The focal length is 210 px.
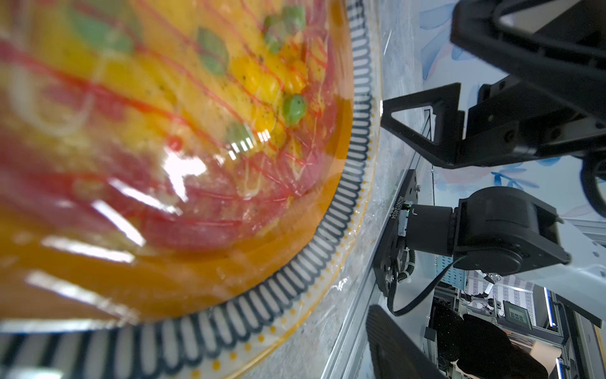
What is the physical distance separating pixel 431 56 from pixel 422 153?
1.228ft

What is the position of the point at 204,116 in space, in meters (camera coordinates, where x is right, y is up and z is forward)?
(-0.031, 0.024, 0.071)

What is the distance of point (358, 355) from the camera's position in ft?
0.75

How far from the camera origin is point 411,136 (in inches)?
7.17

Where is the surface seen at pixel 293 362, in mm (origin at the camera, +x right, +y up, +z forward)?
(-4, -106, 141)

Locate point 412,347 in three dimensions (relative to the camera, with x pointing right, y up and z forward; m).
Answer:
(0.037, -0.047, 0.068)

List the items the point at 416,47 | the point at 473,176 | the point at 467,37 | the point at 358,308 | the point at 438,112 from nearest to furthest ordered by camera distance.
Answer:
the point at 467,37 → the point at 438,112 → the point at 358,308 → the point at 416,47 → the point at 473,176

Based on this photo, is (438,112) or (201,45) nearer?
(201,45)

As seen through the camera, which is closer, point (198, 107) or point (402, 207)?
point (198, 107)

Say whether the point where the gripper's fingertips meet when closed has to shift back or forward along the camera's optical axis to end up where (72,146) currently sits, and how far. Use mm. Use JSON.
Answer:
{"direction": "back", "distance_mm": 44}

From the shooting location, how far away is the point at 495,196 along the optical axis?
0.798 feet

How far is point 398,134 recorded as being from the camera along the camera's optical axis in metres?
0.18

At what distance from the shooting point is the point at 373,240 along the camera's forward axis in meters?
0.25

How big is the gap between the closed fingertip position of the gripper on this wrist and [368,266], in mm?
166

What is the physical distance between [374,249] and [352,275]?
6.1cm

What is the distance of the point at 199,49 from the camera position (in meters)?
0.07

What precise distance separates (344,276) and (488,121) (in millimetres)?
167

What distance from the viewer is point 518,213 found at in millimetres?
224

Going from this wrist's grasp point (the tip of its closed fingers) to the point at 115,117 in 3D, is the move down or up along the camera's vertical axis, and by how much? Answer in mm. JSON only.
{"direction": "up", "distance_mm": 69}

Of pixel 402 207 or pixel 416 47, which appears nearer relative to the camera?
pixel 402 207

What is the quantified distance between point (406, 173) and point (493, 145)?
0.670 feet

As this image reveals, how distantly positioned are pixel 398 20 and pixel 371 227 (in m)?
0.26

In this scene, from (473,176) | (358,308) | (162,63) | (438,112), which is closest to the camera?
(162,63)

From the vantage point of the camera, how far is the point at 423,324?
0.56 metres

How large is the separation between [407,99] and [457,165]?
6.9cm

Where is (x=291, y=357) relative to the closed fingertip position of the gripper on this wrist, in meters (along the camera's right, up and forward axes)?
(-0.005, -0.051, 0.045)

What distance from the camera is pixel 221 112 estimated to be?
75 millimetres
